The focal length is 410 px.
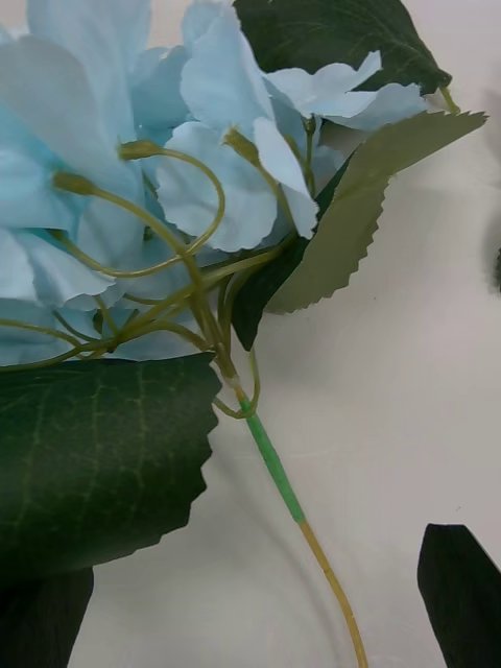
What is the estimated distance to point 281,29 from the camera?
0.147 meters

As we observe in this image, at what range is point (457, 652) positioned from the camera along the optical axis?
0.083 meters

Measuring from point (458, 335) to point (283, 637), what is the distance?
0.133 meters

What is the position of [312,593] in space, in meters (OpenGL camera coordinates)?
(0.025, -0.096, -0.151)

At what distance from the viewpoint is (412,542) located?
15.6cm

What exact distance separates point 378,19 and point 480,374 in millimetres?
142

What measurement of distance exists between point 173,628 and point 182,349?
0.101m

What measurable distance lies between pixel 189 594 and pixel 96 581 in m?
0.033

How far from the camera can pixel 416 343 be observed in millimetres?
163

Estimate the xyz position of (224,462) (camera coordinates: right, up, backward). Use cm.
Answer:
(-0.8, -4.7, -15.2)

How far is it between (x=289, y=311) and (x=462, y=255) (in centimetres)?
7.7

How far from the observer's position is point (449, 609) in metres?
0.085

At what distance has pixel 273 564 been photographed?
151 mm

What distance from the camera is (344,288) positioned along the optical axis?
0.531 ft

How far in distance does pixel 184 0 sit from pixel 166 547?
0.214 metres

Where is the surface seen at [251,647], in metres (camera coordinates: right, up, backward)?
(0.002, -0.114, -0.148)

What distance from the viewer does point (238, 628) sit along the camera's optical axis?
148 mm

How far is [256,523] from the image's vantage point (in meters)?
0.152
